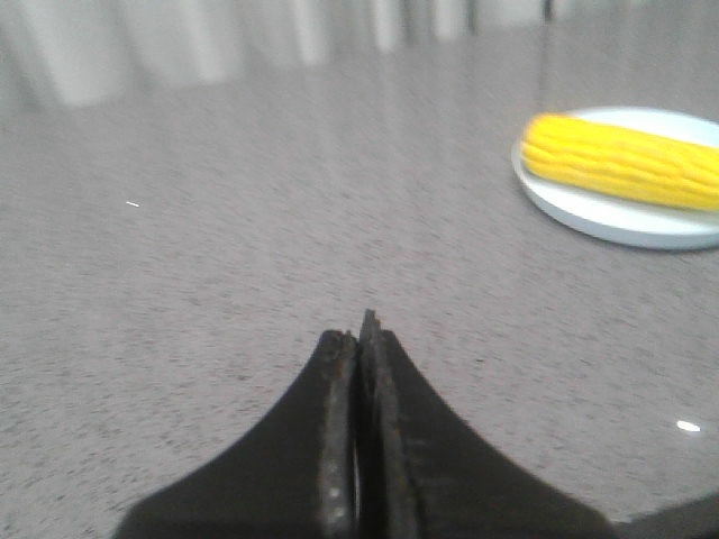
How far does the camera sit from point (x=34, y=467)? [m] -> 0.283 meters
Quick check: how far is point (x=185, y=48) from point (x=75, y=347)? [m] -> 0.479 meters
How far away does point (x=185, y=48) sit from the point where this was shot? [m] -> 0.709 meters
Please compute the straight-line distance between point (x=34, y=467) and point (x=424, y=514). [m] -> 0.296 meters
